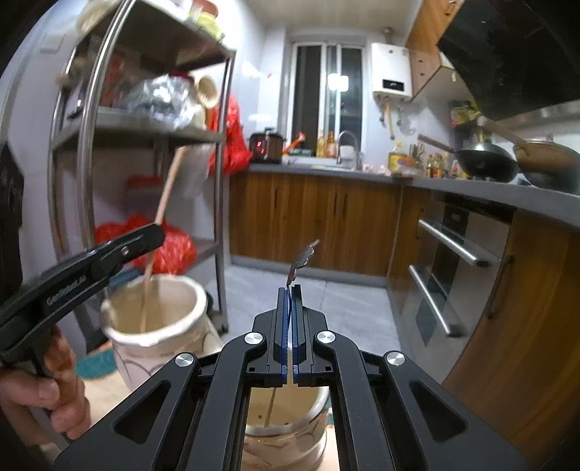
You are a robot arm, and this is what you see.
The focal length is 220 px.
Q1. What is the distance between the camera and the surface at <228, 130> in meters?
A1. around 1.21 m

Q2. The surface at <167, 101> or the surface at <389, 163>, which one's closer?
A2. the surface at <167, 101>

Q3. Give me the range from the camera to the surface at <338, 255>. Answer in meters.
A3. around 1.51 m

